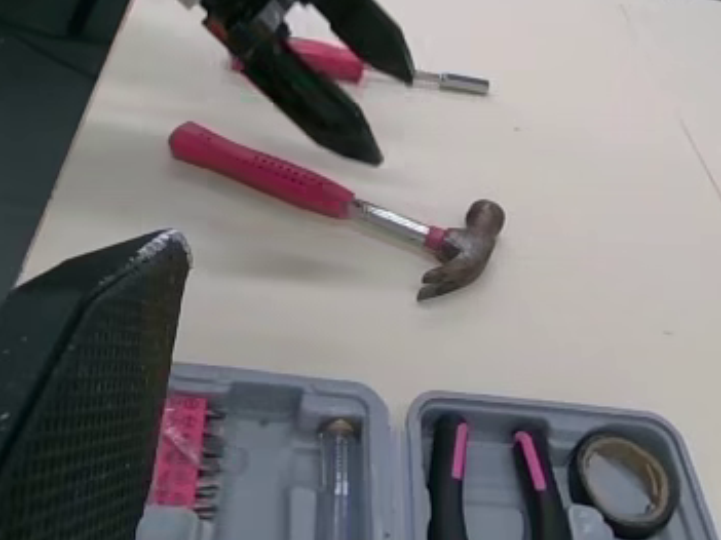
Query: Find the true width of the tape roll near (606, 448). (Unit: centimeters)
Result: I'd put it at 4 centimeters.
